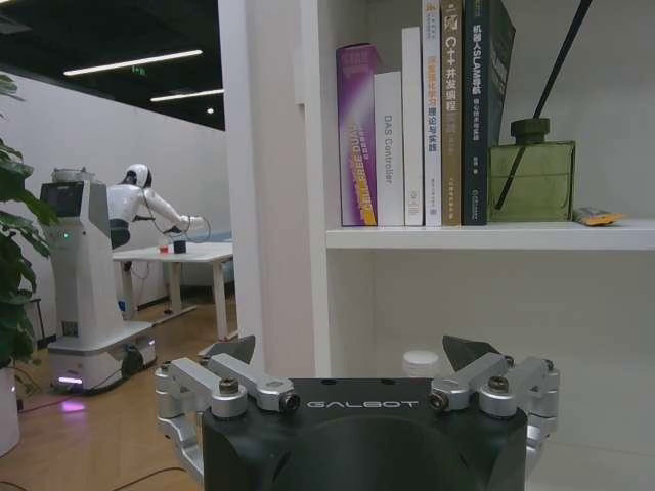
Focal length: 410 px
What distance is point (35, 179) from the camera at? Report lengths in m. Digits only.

3.353

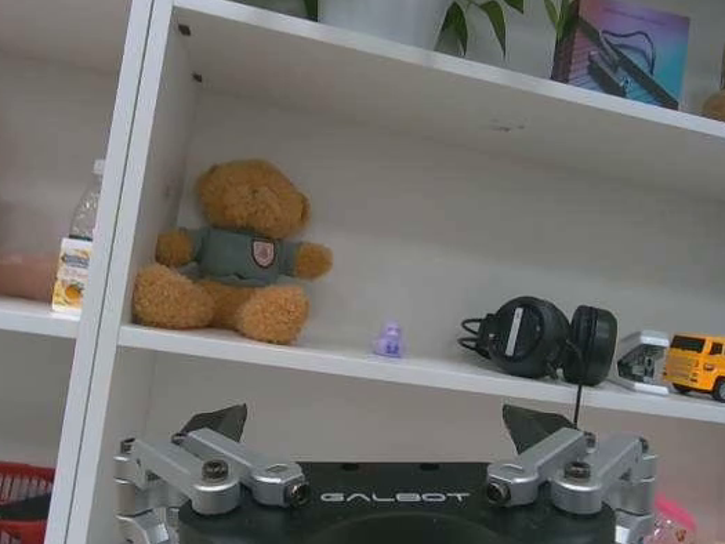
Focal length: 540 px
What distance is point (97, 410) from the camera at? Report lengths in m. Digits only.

0.520

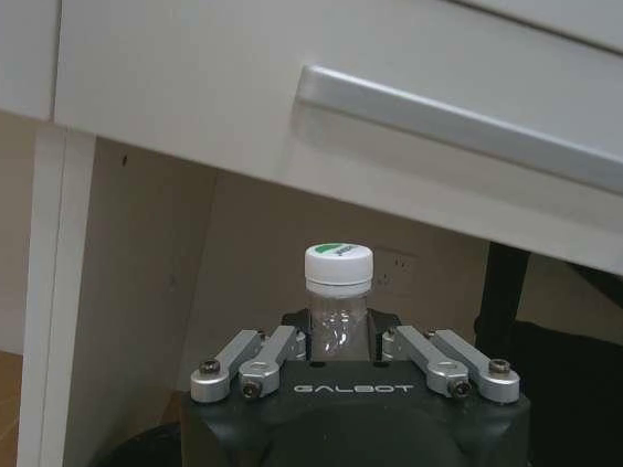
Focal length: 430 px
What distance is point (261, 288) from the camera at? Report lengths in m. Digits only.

0.802

